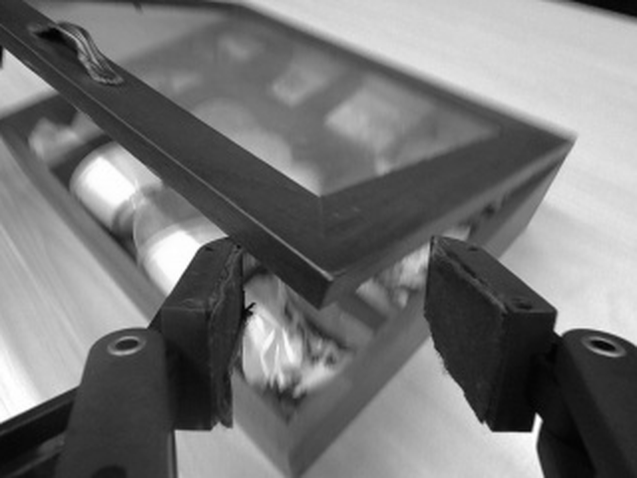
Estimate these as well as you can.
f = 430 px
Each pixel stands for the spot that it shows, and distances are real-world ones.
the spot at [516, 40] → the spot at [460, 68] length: 3.2 in.
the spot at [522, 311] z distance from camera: 2.8 in.
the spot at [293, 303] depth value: 7.1 in.
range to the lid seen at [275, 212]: 3.8 in.
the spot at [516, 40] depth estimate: 16.3 in.
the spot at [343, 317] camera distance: 7.5 in.
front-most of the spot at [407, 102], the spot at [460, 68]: The spot at [407, 102].
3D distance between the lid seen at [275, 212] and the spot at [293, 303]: 3.6 in.
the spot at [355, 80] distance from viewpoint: 10.4 in.
